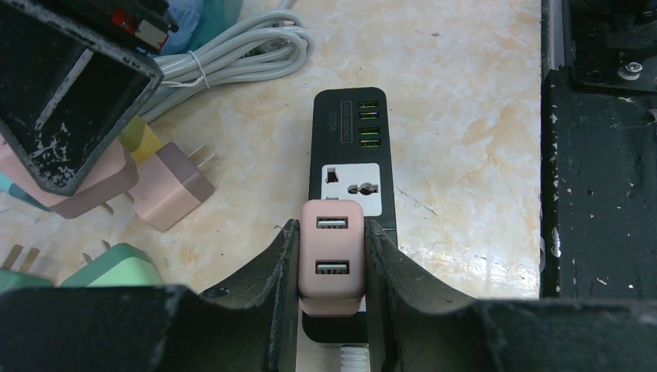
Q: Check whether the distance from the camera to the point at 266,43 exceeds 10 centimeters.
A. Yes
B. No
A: A
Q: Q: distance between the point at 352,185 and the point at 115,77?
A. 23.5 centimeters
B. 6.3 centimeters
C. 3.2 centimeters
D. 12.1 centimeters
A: D
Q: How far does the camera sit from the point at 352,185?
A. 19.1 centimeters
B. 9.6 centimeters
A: A
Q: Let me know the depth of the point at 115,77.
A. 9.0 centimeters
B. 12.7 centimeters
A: B
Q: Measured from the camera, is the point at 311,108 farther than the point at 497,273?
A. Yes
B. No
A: A
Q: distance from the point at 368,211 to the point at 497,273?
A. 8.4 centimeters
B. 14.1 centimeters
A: A
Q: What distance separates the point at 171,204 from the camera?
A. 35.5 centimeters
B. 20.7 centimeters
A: B
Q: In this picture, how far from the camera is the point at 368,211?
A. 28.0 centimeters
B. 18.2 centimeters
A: B
